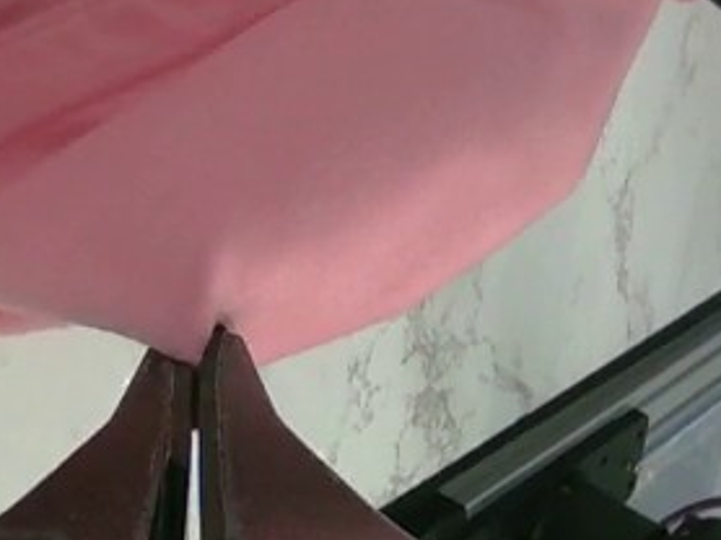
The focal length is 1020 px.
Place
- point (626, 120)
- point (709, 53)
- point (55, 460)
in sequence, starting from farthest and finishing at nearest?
point (709, 53)
point (626, 120)
point (55, 460)

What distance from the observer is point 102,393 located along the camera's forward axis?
349mm

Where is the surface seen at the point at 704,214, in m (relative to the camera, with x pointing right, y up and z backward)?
(0.209, 0.035, -0.663)

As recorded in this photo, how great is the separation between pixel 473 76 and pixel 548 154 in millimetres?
25

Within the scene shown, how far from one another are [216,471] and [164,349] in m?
0.053

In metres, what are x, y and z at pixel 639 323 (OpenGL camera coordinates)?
(0.167, -0.032, -0.653)

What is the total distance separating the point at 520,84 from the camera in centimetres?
19.7

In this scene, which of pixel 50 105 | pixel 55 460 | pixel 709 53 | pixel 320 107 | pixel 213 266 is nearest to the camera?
pixel 213 266

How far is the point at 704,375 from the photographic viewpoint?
75.7cm

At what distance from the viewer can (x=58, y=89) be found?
0.269 m

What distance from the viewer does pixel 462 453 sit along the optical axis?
0.553 meters

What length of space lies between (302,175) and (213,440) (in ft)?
0.243

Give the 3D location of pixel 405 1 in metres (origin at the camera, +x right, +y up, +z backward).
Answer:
(0.008, 0.053, -0.202)

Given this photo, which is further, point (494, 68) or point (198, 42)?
point (198, 42)

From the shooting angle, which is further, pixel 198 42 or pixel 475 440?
pixel 475 440

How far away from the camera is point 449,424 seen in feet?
1.742

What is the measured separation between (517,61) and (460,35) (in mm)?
12

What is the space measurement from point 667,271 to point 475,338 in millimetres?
189

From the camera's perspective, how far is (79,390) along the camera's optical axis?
341mm

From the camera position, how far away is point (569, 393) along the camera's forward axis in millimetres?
622

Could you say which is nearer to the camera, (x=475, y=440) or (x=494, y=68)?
(x=494, y=68)

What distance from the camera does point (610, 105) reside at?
0.714ft

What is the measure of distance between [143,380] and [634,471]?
2.066 feet
